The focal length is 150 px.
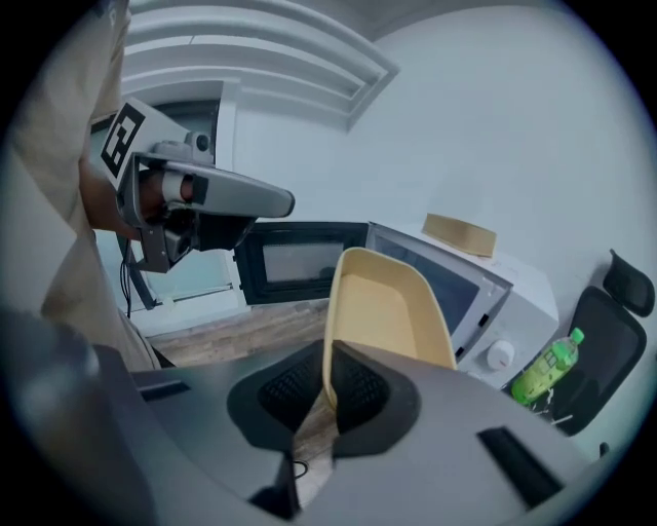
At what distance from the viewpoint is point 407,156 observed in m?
0.82

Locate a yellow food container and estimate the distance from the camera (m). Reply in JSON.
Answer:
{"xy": [390, 309], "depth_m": 0.186}

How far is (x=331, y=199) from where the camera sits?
135.1 cm

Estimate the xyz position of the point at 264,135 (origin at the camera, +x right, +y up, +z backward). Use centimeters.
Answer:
(-45.3, 89.7, -86.7)

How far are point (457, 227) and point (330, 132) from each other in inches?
54.19

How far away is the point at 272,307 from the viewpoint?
137.8cm

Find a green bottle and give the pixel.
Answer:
(543,367)

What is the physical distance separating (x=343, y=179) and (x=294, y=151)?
1.680 feet

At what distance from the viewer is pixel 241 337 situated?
1038 millimetres

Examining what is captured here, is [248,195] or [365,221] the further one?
[365,221]

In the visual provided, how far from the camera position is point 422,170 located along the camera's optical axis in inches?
29.92

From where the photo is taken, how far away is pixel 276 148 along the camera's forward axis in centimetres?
95.3

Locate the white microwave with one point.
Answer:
[512,299]

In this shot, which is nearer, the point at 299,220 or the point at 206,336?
the point at 299,220

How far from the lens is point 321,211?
1.35 metres

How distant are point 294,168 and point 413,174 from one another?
2.812 feet

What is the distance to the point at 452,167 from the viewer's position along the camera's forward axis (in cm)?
61.5

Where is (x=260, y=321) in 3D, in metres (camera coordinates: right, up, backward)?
(-0.585, -0.510, -1.217)

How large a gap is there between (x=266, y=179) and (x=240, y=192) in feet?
3.71

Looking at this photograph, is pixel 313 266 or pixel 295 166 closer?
pixel 313 266
